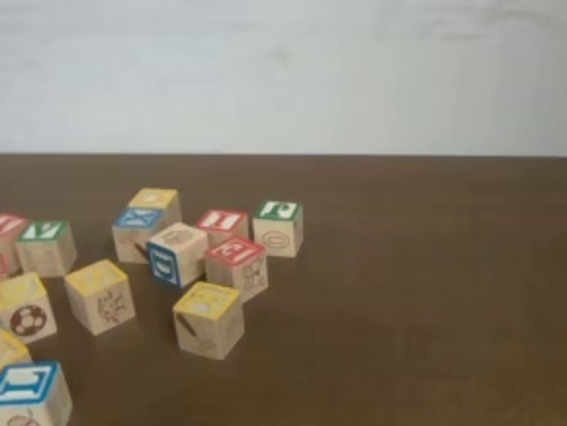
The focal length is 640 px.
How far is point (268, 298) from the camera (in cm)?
42.4
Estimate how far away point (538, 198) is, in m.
0.537
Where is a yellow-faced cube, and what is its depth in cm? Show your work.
Location: (210, 321)
Edges: (209, 284), (209, 356)
Size in the image = 356 - 284 = 72 px
Actual size ~ 4.2 cm
Distance from the camera = focal length * actual size / size in the image = 640 * 4.2 / 72 = 37.3 cm
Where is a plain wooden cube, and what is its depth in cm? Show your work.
Location: (100, 294)
Edges: (88, 266), (113, 325)
Size in the image = sqrt((113 - 88)**2 + (325 - 266)**2) = 64 px
Actual size ~ 4.0 cm
Distance from the camera = focal length * actual size / size in the image = 640 * 4.0 / 64 = 40.0 cm
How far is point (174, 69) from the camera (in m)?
0.606
